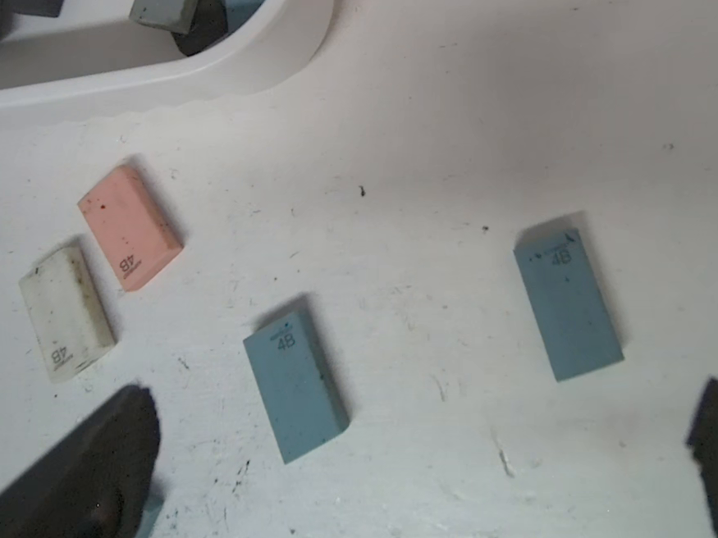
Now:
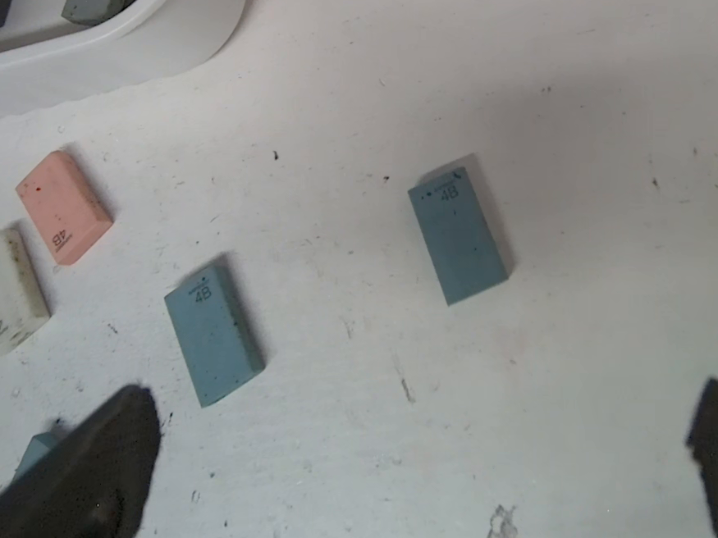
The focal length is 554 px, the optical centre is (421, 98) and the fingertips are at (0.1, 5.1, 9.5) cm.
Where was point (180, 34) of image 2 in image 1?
[264, 54]
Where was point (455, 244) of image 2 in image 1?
[566, 315]
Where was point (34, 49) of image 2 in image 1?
[117, 78]
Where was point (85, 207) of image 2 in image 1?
[154, 231]
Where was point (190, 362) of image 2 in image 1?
[271, 411]
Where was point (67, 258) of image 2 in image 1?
[134, 284]
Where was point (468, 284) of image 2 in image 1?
[580, 360]
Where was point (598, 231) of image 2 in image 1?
out of view
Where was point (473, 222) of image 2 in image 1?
[587, 292]
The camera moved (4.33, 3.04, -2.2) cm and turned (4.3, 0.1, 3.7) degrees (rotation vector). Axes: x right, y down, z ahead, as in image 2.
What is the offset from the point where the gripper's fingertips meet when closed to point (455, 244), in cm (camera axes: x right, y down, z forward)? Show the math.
Match in image 1: (566, 315)
Lens distortion: small
Without the rotation = (566, 315) rotated by (-4.3, -0.1, -3.7) degrees = (585, 354)
Parallax in x = 585 − 455 = 130 px
Pixels from centre = 585 − 421 = 164 px
Depth = (focal length × move right − pixels from centre × move ahead) / parallax = (554 × 4.33 − 164 × (-2.2)) / 130 = (2398.82 − (-360.8)) / 130 = 2759.62 / 130 = 21.2 cm
Right of the camera ≈ 1.3 cm
Down from the camera ≈ 5.2 cm
Offset = (right, down, depth) − fingertips = (1.3, 5.2, 21.2) − (0.1, 5.1, 9.5) = (1.2, 0.1, 11.7) cm
If I closed now, would that point be between the fingertips? no
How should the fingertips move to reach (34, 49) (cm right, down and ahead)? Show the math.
Match in image 1: (117, 78)
Lens distortion: small
Without the rotation = (117, 78) rotated by (-4.3, -0.1, -3.7) degrees = (116, 139)
Parallax in y = 139 − 49 = 90 px
Pixels from centre = 139 − 98 = 41 px
Depth = (focal length × move down − pixels from centre × move ahead) / parallax = (554 × 3.04 − 41 × (-2.2)) / 90 = (1684.16 − (-90.2)) / 90 = 1774.36 / 90 = 19.7 cm
Right of the camera = (x − centre x) × depth / focal length = (34 − 421) × 19.7 / 554 = -13.8 cm
Down from the camera = (y − centre y) × depth / focal length = (49 − 98) × 19.7 / 554 = -1.7 cm
Offset = (right, down, depth) − fingertips = (-13.8, -1.7, 19.7) − (0.1, 5.1, 9.5) = (-13.9, -6.8, 10.2) cm
If I closed now, would that point be between the fingertips? no
